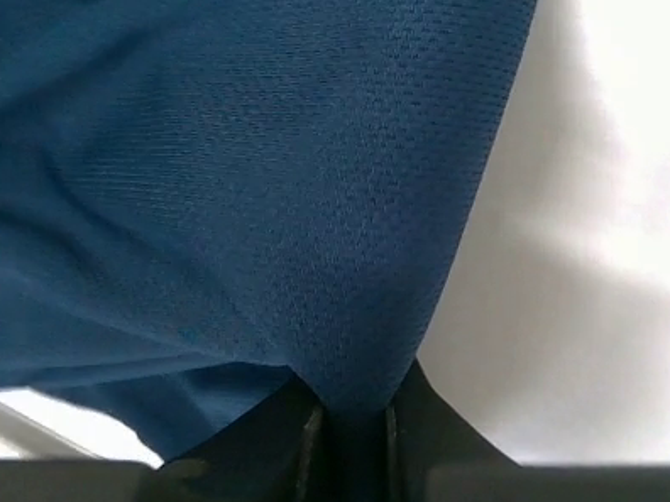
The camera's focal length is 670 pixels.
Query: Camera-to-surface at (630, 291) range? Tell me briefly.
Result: 147 mm or so.
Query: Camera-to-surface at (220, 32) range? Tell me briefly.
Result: 139 mm or so.
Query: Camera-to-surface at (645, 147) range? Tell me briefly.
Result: 134 mm or so.
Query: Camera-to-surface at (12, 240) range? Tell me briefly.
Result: 192 mm or so.
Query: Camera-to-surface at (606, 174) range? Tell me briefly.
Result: 140 mm or so.
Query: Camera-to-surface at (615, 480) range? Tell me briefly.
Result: 31 mm or so.
